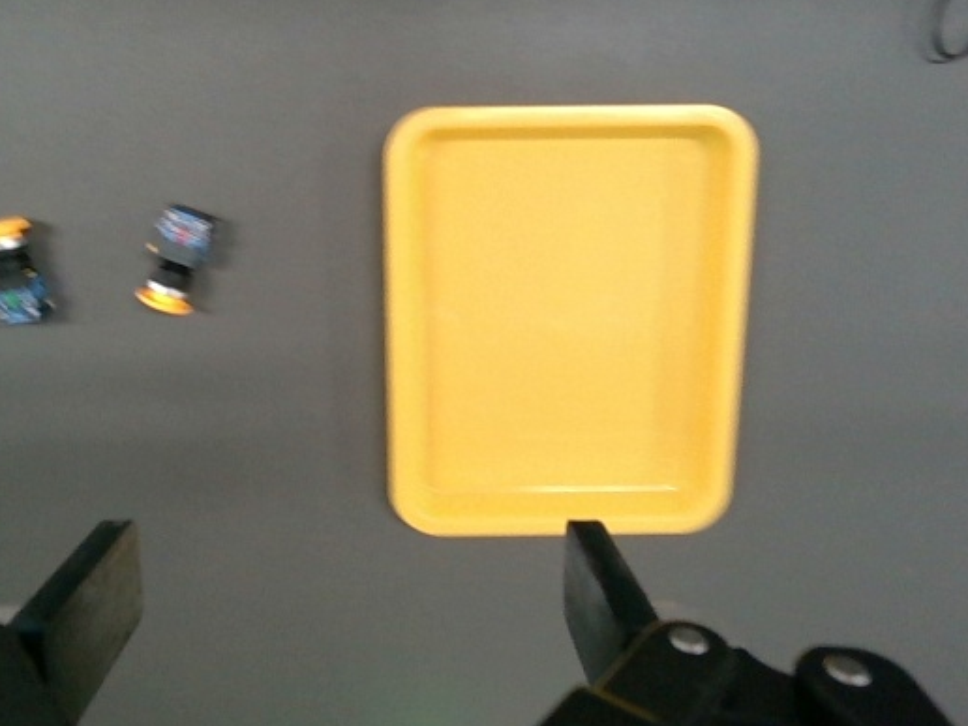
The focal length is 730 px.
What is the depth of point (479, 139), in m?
0.545
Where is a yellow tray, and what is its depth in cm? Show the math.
Location: (571, 241)
Edge pixels: (386, 321), (744, 318)
Size in pixels = sqrt((744 - 386)^2 + (321 - 318)^2) = 358 px
True size: about 27.0 cm
Distance = focal length * true size / size in pixels = 730 * 27.0 / 358 = 55.1 cm
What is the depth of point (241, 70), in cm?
54.3
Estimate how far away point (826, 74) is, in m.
0.533
